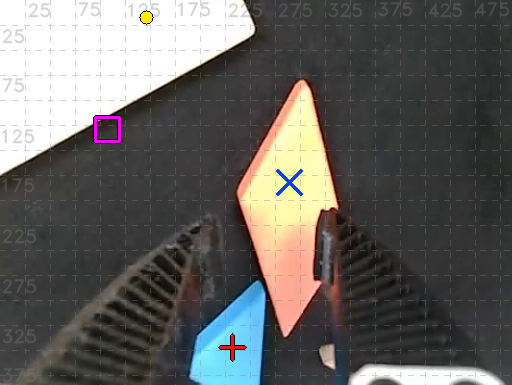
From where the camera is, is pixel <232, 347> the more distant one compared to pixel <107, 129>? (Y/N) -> Y.
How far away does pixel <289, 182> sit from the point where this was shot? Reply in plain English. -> It's roughly 136 mm from the lens.
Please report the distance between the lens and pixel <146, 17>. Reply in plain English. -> That's 120 mm.
